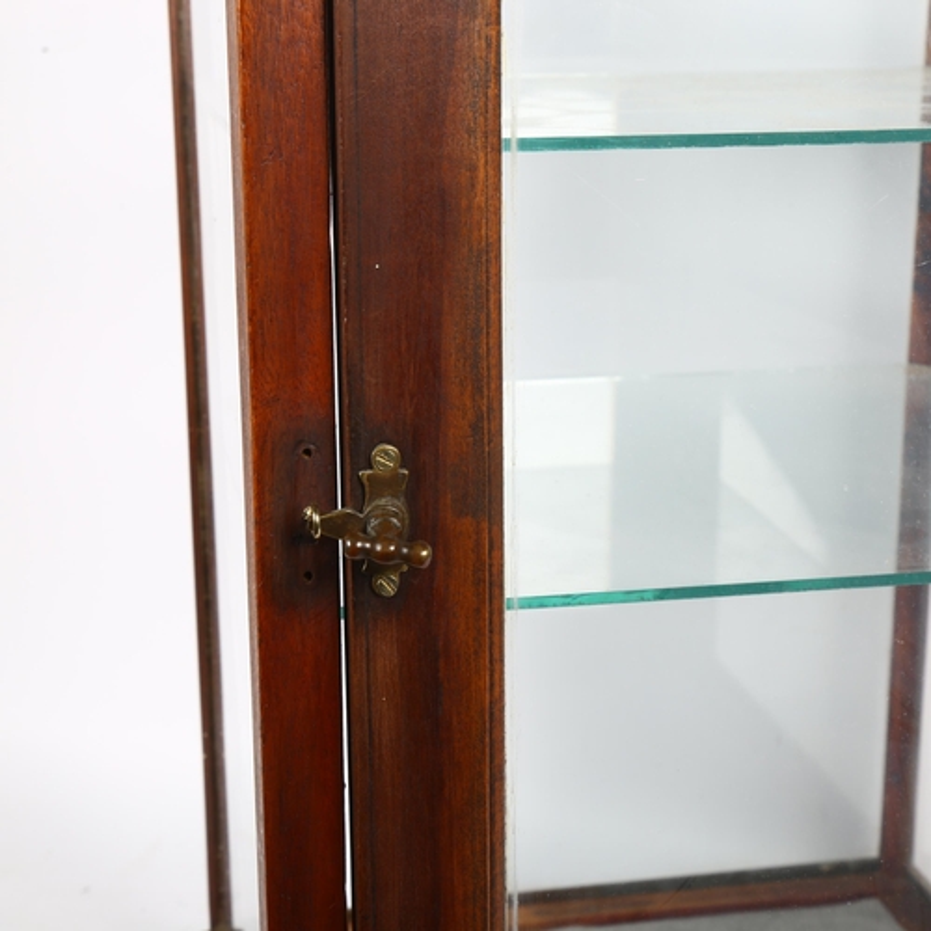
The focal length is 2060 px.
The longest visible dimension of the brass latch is 5.3 centimetres.
